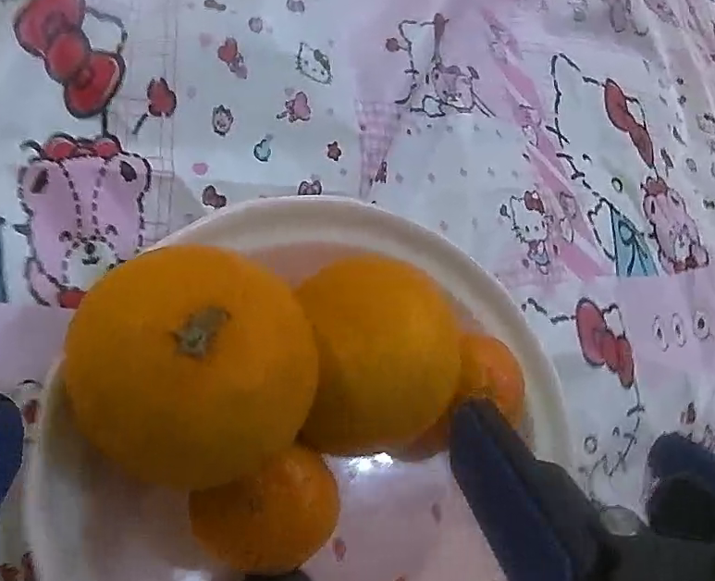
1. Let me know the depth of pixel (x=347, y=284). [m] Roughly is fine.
around 0.16 meters
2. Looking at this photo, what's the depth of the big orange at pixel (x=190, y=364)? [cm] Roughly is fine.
around 11 centimeters
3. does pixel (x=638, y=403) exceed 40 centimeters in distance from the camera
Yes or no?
no
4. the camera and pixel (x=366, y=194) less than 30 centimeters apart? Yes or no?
yes
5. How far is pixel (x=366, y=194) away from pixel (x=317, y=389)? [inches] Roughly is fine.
around 4 inches
